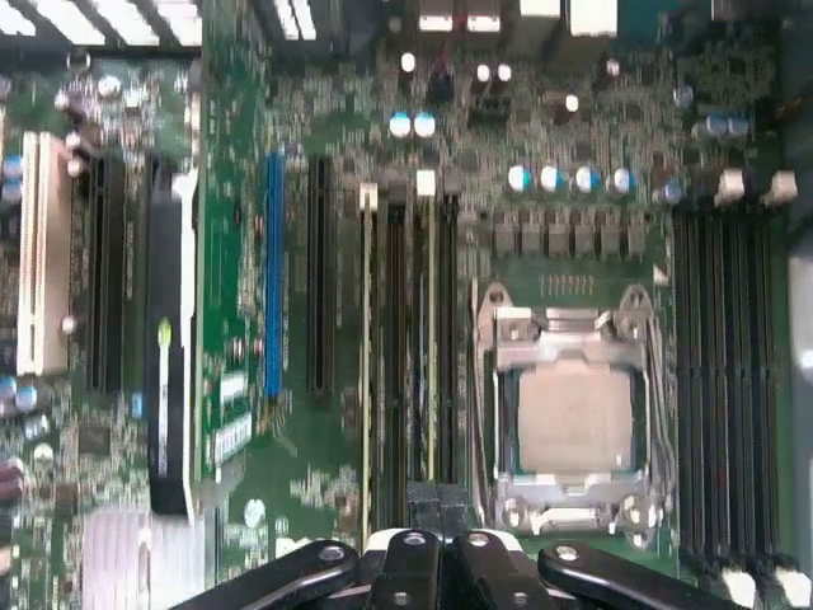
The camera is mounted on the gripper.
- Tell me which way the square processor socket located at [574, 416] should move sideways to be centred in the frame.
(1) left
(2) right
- 1
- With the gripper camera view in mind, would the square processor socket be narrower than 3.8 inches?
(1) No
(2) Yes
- 2
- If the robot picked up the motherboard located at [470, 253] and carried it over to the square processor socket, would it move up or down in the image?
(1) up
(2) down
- 2
